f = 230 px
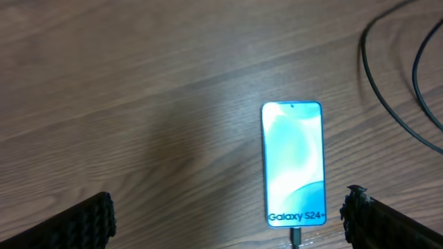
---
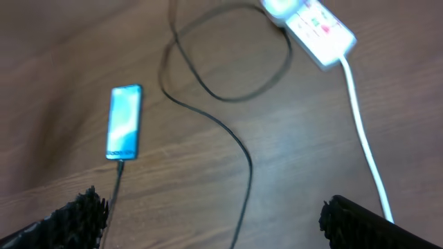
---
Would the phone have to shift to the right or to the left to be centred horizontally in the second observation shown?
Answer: right
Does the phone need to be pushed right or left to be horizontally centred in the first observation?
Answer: left
